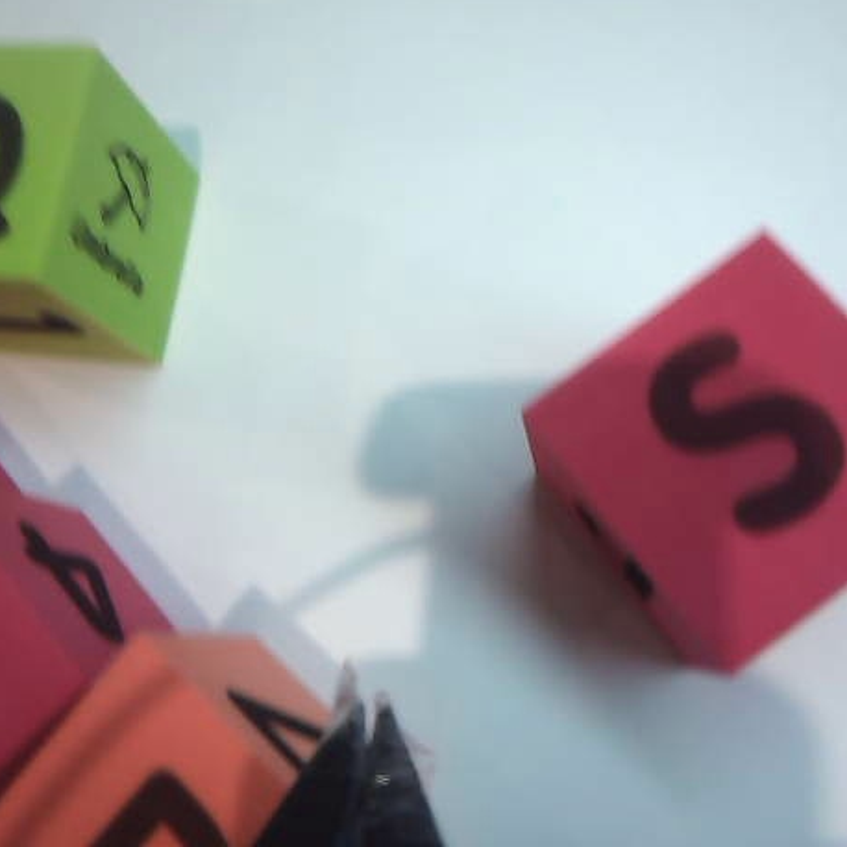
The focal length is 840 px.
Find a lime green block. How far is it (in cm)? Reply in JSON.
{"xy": [21, 198], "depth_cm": 16.3}
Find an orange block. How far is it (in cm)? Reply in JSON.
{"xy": [195, 735], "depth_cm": 13.0}
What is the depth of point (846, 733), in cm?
16.1
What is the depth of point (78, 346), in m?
0.198
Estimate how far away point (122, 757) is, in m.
0.130
